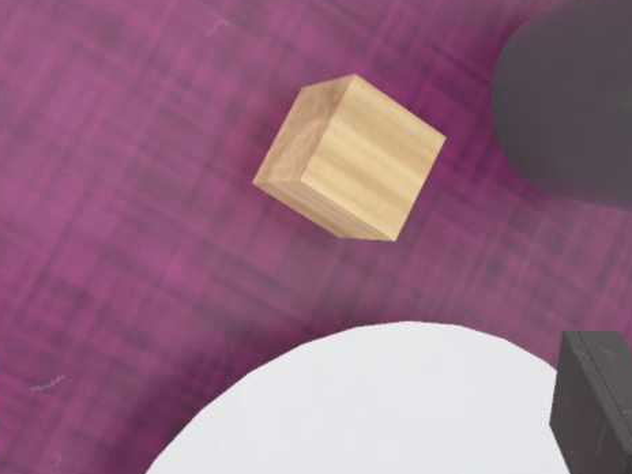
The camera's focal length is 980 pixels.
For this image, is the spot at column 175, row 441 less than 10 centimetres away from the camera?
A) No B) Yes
A
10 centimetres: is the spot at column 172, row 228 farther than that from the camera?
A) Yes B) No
A
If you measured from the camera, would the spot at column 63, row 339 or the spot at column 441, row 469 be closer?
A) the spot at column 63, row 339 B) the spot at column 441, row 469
A
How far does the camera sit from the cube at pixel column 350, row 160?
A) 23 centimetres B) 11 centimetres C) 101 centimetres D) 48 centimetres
A
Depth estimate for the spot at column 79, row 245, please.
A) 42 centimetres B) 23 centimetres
B
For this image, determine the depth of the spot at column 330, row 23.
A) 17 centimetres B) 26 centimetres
B
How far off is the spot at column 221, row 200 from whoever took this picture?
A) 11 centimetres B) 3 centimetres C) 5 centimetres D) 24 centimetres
D
